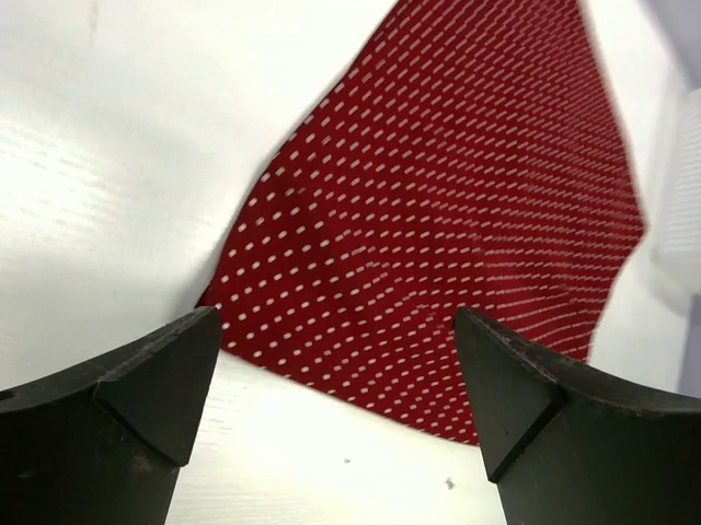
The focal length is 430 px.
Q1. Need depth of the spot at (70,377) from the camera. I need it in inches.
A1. 3.3 inches.

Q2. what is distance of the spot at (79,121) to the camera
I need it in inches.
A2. 7.9 inches.

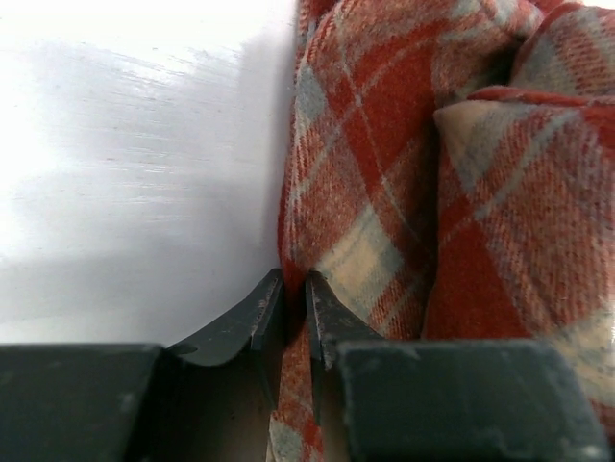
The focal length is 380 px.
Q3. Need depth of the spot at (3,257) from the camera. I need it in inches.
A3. 3.7 inches.

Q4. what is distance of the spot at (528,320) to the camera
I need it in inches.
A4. 4.2 inches.

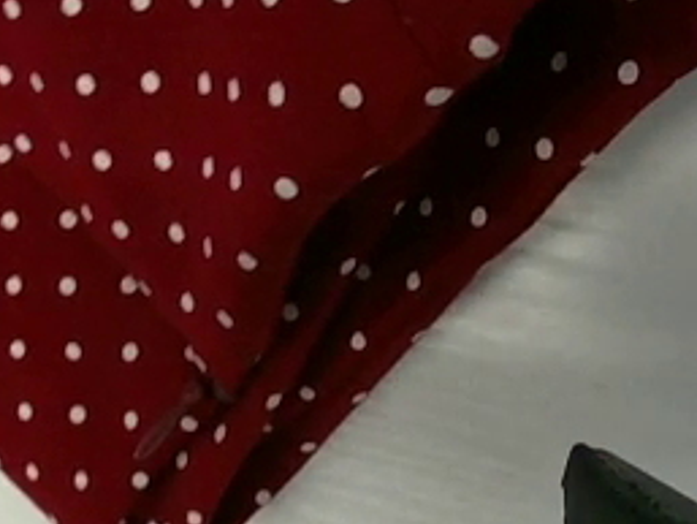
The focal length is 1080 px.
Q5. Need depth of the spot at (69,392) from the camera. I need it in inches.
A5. 7.8 inches.

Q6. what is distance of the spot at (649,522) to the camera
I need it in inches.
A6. 4.5 inches.

